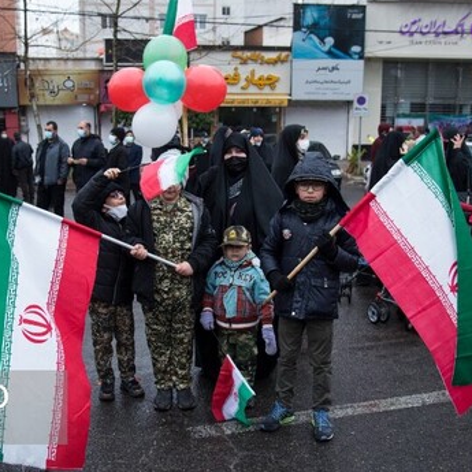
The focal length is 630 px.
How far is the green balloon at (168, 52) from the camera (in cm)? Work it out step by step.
Opposite edges: (143, 51), (187, 51)
Real size ≈ 32.3 cm
Size in the image = 187 - 143 = 44 px
Distance = focal length × real size / size in the image = 630 × 32.3 / 44 = 462.5 cm
